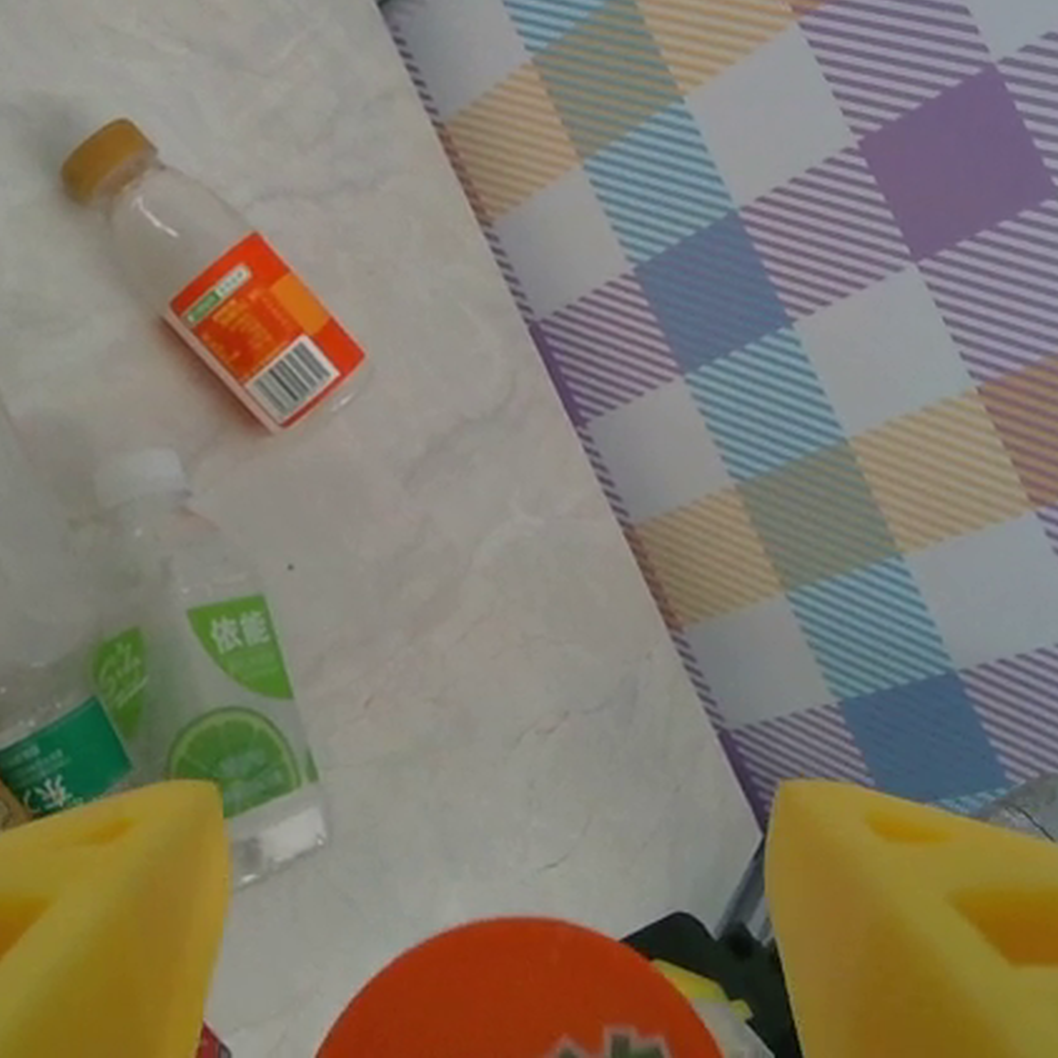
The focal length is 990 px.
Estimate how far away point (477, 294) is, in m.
0.69
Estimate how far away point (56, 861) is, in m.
0.07
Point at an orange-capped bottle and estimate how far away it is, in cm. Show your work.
Pixel: (194, 256)
Edge pixels: (83, 142), (338, 408)
Span in the image = sqrt((338 - 83)**2 + (408 - 142)**2) = 368 px
True span ~ 15.6 cm
Distance = focal length * true span / span in the image = 990 * 15.6 / 368 = 42.0 cm
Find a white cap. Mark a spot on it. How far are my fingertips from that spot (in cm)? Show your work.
Where the fingertips would meet: pixel (498, 832), depth ~ 9.3 cm
White cap: pixel (149, 470), depth ~ 36.5 cm
Forward = object depth - fingertip depth = 36.5 - 9.3 = 27.2 cm
Right of the fingertips ~ -12.7 cm
Down from the fingertips ~ -3.1 cm
Straight-line distance = sqrt(forward**2 + right**2 + down**2) = sqrt(27.2**2 + (-12.7)**2 + (-3.1)**2) = 30.2 cm
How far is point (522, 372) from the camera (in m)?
0.70
